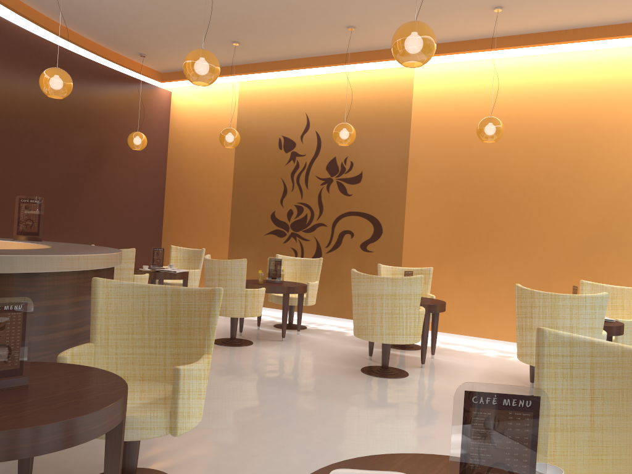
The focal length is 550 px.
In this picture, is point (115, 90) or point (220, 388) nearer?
point (220, 388)

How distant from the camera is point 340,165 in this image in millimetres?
8419

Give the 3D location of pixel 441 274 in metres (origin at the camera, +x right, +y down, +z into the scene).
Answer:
(1.75, 0.52, 7.64)

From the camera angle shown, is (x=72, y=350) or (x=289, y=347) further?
(x=289, y=347)

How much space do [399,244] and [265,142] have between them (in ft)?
9.44

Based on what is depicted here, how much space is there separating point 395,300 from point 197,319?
2583 mm

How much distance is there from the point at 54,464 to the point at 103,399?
1.33m

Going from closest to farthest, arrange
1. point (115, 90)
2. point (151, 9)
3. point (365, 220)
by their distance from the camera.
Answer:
1. point (151, 9)
2. point (365, 220)
3. point (115, 90)

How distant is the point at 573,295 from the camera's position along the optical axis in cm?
438

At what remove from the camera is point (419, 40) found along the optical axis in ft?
11.5

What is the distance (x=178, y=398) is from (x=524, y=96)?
6.35m

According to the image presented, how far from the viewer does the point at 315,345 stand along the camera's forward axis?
6633 mm

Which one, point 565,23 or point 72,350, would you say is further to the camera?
point 565,23

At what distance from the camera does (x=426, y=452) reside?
3.46m

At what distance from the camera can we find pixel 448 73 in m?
7.69

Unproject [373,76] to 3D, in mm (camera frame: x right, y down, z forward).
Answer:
(857, -2414, 8219)

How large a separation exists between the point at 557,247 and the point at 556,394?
536 cm

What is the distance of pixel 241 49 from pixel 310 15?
5.77 ft

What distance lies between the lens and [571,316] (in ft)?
14.4

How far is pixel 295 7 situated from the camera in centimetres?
646

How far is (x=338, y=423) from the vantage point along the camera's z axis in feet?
12.8

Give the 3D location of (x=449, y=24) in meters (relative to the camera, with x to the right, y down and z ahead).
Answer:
(1.63, -2.59, 6.66)

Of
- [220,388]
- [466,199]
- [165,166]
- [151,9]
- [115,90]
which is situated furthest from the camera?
[165,166]
